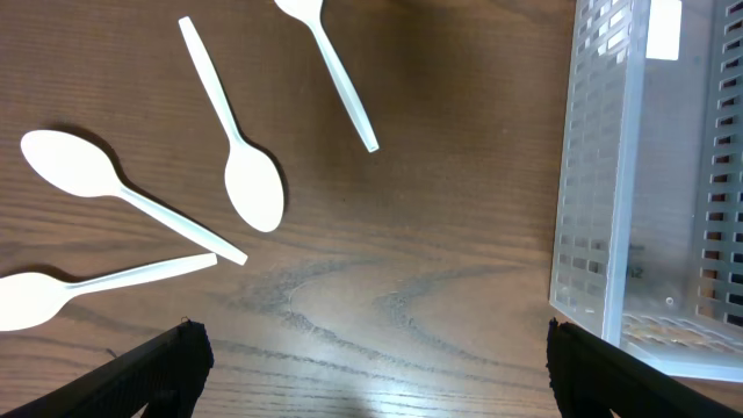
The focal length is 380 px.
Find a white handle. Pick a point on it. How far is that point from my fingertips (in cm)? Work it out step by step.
Where the fingertips would meet: at (372, 343), depth ≈ 9.5 cm
White handle: at (177, 222), depth ≈ 27.3 cm
Forward = object depth - fingertip depth = 27.3 - 9.5 = 17.8 cm
Right of the fingertips ≈ -14.4 cm
Down from the fingertips ≈ -2.5 cm
Distance = √(forward² + right² + down²) = √(17.8² + (-14.4)² + (-2.5)²) = 23.0 cm
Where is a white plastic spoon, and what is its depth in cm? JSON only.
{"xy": [35, 295], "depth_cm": 26.9}
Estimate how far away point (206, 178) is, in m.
0.275
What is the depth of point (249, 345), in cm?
27.6
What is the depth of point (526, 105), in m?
0.281
